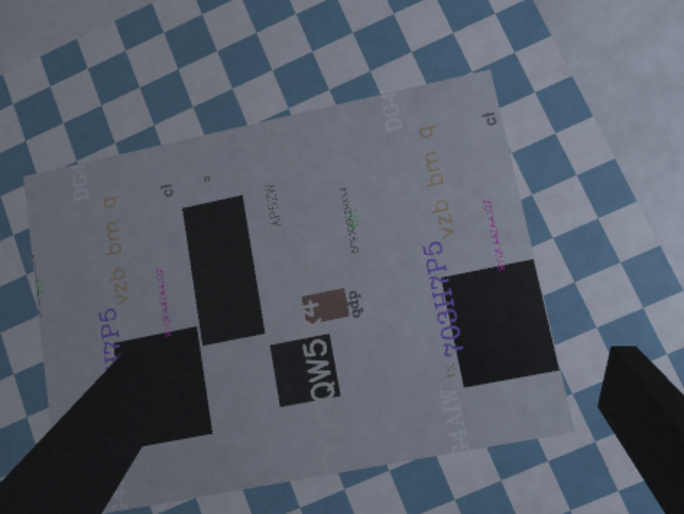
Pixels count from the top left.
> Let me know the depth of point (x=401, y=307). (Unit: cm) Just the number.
26.9
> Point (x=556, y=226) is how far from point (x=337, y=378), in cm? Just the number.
15.0
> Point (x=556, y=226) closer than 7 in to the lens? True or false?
False
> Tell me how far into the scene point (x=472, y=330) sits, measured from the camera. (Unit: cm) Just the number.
26.0
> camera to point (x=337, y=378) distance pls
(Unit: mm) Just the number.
270
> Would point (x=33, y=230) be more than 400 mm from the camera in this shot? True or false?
False
